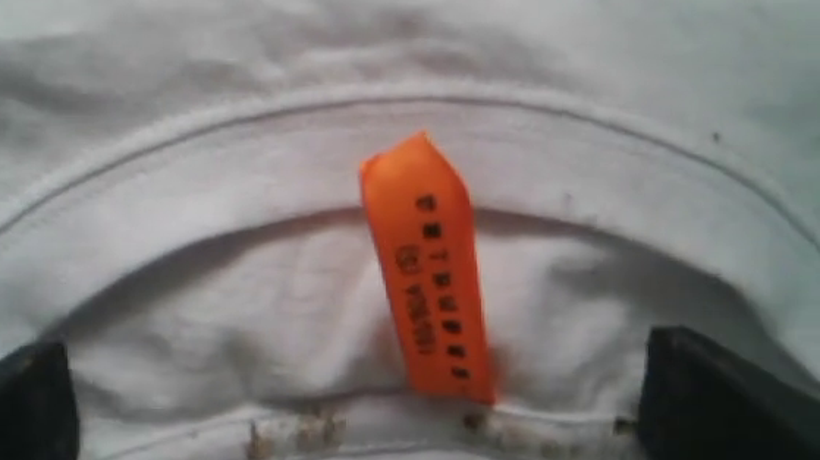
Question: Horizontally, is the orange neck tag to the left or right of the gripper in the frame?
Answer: Right

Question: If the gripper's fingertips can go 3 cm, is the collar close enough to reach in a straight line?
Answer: Yes

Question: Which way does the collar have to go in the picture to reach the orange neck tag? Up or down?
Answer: Up

